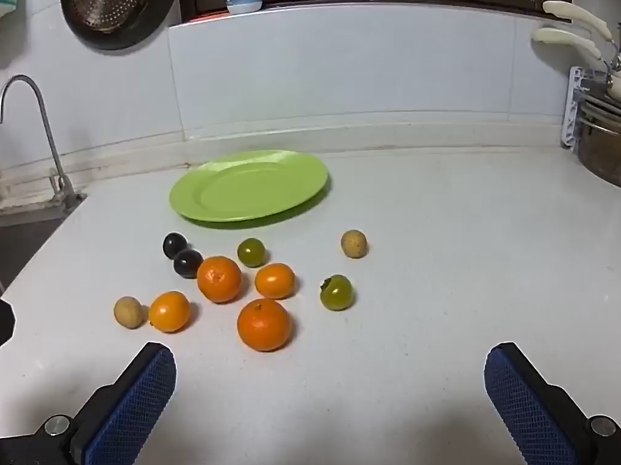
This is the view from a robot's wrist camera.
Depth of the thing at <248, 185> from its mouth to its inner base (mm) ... 15 millimeters
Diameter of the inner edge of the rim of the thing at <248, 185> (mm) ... 189 millimeters
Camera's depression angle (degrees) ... 32°
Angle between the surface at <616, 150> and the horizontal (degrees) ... 86°
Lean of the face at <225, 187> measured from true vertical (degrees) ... 87°
